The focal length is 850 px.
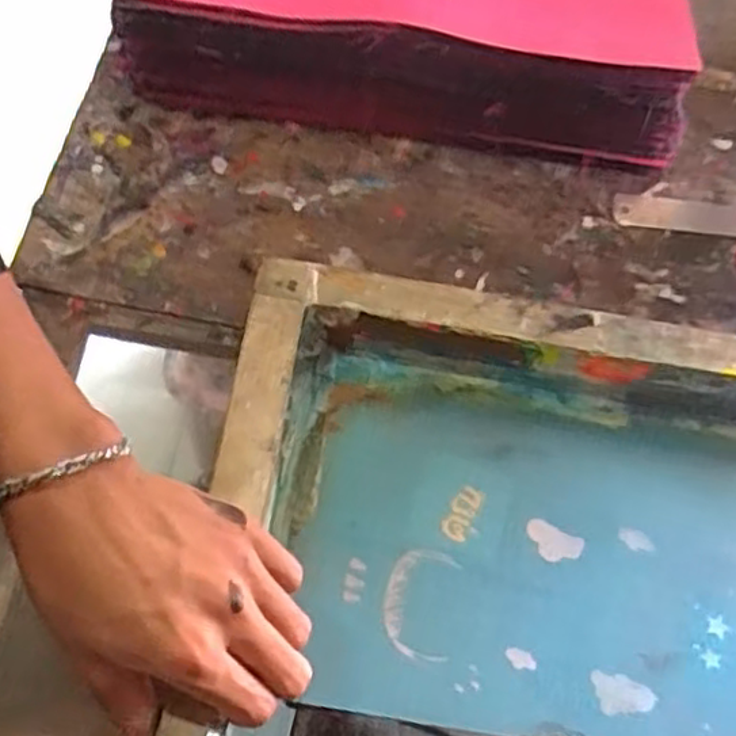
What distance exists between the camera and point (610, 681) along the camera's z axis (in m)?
0.417

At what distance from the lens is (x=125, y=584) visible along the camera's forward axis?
302mm

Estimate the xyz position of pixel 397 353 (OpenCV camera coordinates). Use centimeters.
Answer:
(1.5, -0.7, 48.7)

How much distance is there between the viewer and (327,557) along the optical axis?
42.3 centimetres

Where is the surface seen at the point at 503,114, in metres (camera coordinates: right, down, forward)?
(0.083, -0.159, 0.557)

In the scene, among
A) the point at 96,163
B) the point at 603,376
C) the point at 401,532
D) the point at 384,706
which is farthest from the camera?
the point at 96,163

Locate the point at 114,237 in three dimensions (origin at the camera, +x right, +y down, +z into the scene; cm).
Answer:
(-15.6, -7.9, 51.3)

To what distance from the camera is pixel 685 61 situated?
1.733ft

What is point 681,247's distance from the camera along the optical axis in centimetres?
57.0

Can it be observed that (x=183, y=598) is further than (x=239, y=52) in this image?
No

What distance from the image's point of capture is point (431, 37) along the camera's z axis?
1.710ft

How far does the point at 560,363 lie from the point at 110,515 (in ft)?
0.884

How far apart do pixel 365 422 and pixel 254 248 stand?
135 millimetres

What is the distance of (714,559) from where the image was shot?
0.457 metres

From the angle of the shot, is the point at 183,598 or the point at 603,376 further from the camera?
the point at 603,376

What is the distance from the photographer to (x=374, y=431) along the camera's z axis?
0.469 meters

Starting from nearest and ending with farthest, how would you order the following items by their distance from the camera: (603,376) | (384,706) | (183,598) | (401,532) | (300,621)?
(183,598) < (300,621) < (384,706) < (401,532) < (603,376)

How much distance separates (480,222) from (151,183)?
0.210 m

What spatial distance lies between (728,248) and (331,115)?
270mm

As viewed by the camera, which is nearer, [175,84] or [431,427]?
[431,427]

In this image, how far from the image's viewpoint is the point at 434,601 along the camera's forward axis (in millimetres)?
423

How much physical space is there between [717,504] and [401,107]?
30.7 centimetres

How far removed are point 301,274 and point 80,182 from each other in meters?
0.170
